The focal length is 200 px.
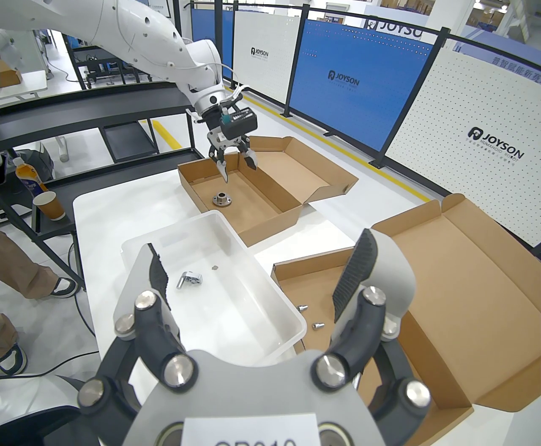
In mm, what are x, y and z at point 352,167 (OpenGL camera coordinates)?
(897, 542, -1988)

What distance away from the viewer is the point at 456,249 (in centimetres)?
40.4

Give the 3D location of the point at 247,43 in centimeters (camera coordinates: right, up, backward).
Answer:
(-20.4, 243.2, -259.5)

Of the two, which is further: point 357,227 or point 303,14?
point 303,14

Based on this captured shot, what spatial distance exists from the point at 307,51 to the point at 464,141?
5.719 ft

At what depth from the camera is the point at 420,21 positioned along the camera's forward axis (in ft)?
5.253

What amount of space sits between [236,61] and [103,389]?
3.761 m

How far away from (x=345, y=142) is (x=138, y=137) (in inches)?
84.83

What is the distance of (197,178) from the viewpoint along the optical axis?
0.647 metres

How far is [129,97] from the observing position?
803 mm

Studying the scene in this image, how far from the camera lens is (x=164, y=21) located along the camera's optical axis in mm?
316

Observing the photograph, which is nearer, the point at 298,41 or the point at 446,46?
the point at 446,46

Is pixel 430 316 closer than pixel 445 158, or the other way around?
pixel 430 316

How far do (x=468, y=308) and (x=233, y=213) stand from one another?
0.537m

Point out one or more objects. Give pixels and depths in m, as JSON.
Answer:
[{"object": "small metal bracket", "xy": [189, 279], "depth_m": 0.408}]

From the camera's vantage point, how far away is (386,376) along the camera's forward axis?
0.071m

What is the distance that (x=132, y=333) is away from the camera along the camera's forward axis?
7.4cm

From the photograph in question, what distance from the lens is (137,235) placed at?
47.7 centimetres
